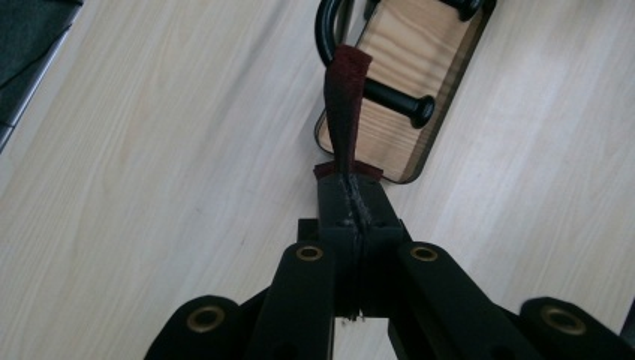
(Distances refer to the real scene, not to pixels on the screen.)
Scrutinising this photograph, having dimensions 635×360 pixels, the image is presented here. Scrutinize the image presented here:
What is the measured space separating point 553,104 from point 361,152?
0.619ft

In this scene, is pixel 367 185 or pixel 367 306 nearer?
pixel 367 306

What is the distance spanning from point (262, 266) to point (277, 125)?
0.133m

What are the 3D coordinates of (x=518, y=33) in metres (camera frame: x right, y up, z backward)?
(0.195, 0.142, -0.312)

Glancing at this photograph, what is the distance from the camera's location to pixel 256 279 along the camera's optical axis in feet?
0.990

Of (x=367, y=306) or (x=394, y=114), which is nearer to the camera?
(x=367, y=306)

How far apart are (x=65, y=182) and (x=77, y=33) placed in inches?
5.89

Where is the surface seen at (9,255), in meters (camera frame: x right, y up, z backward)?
(-0.298, -0.073, -0.312)

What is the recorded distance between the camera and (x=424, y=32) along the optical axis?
0.308 metres

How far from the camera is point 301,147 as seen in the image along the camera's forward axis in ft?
1.014

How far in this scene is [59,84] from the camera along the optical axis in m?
0.322

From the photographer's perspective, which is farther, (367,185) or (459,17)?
(459,17)

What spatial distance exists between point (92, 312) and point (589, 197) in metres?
0.479

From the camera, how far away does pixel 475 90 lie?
0.309 m

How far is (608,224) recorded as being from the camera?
0.297 m

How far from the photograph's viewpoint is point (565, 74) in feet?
1.009

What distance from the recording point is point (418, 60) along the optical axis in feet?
1.003
